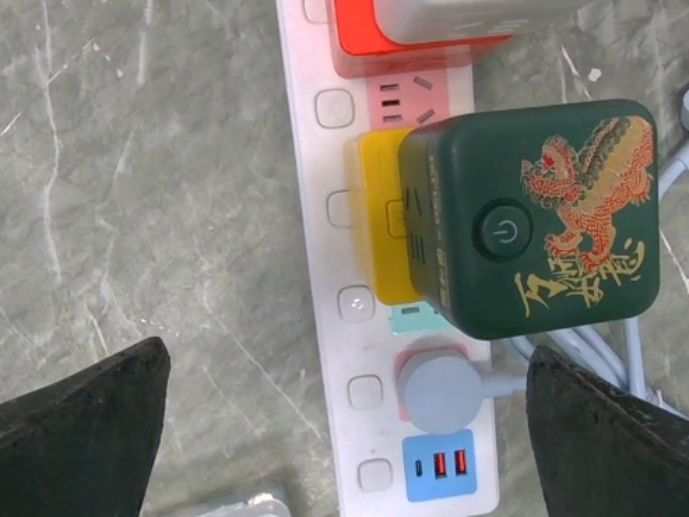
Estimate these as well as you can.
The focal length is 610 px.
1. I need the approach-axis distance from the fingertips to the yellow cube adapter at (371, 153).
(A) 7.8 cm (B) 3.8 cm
(A) 7.8 cm
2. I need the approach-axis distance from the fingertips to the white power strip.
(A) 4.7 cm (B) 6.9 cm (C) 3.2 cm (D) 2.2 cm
(B) 6.9 cm
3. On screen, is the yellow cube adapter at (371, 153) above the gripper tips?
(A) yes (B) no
(A) yes
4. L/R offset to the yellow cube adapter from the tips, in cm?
right 0.5 cm
